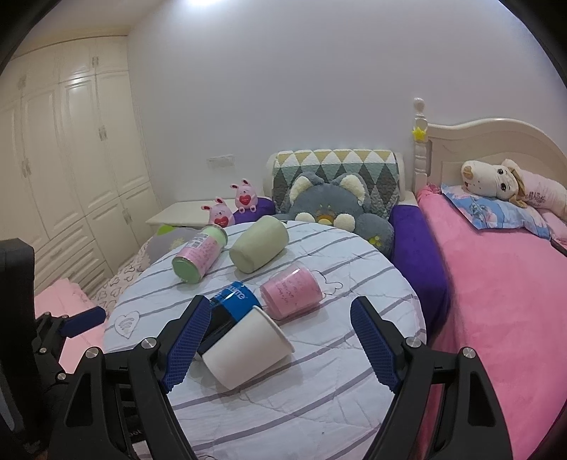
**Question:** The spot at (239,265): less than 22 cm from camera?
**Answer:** No.

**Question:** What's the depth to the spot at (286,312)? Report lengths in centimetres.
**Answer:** The spot at (286,312) sits about 27.1 cm away.

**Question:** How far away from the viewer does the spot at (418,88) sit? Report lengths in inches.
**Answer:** I'd say 28.2 in.

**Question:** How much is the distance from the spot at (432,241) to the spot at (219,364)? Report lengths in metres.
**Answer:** About 0.719 m apart.

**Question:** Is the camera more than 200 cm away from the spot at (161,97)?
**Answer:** No.

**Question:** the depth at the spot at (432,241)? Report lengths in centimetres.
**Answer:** Roughly 60.6 cm from the viewpoint.

